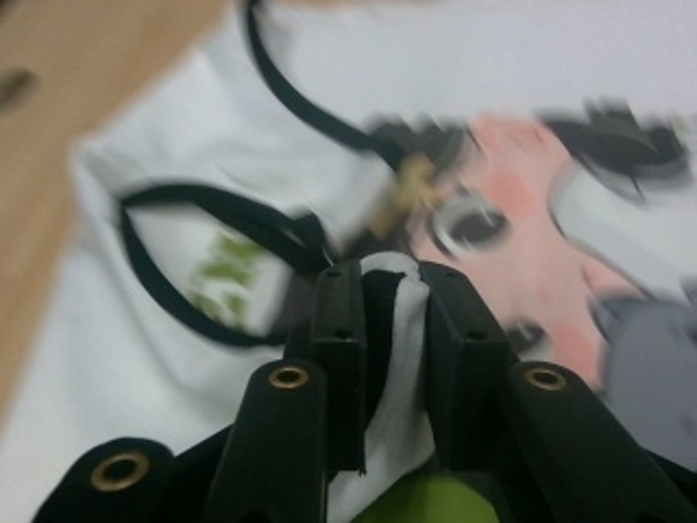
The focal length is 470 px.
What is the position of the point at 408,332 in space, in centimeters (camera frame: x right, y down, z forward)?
(1.1, 1.3, 8.9)

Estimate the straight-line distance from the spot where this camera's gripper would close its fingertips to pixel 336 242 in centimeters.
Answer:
5.6

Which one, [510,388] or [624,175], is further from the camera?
[624,175]

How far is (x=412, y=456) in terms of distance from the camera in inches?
3.70

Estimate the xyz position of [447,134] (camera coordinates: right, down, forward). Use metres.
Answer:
(0.039, -0.050, 0.185)

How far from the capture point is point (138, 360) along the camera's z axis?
0.548 feet

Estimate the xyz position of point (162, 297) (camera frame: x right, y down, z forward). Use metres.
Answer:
(-0.070, 0.014, 0.177)

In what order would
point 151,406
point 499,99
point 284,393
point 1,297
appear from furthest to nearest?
point 1,297 → point 499,99 → point 151,406 → point 284,393

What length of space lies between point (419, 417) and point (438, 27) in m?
0.194

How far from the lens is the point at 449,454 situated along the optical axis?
7.4 cm

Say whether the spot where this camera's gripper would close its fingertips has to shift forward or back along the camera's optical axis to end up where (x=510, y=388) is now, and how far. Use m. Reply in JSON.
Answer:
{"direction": "back", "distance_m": 0.046}

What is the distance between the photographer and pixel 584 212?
0.153 metres

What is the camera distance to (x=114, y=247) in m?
0.197

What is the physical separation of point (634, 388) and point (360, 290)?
8.3cm

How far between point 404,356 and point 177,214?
0.145m

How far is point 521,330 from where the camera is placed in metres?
0.138

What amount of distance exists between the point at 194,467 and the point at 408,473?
6.1 cm

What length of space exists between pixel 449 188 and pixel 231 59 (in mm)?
136

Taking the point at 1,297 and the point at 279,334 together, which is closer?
the point at 279,334

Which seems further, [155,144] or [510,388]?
[155,144]

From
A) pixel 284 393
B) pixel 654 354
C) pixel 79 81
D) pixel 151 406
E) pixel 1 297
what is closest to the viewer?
pixel 284 393

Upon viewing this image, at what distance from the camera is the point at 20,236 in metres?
0.227

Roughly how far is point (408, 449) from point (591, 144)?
0.427 feet

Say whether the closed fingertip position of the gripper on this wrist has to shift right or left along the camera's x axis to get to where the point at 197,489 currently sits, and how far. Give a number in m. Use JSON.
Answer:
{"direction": "left", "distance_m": 0.028}

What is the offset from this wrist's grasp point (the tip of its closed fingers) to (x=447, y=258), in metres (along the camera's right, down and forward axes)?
(0.024, -0.008, 0.044)

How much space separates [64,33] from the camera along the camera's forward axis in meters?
0.339

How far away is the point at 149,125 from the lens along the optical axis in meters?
0.222
